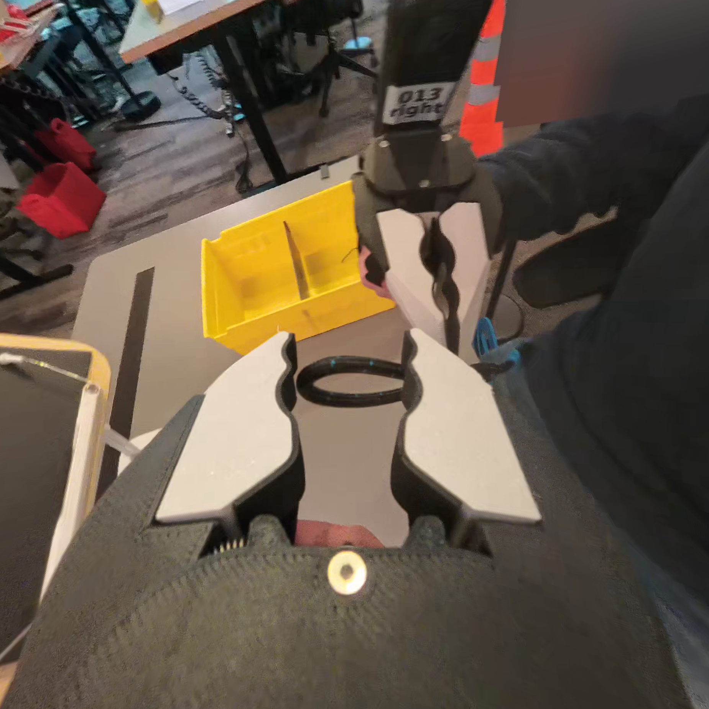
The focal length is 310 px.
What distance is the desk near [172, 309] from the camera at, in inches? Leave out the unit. 24.7
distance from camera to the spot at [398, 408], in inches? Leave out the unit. 17.0
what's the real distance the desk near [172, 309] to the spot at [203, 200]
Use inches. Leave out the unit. 71.0
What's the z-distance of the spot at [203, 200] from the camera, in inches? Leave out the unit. 80.5
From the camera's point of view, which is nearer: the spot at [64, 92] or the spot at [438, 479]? spot at [438, 479]
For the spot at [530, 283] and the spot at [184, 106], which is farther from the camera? spot at [184, 106]
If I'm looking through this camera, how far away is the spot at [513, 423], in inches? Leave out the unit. 3.2
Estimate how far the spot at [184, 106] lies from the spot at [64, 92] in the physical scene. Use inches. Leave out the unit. 47.3
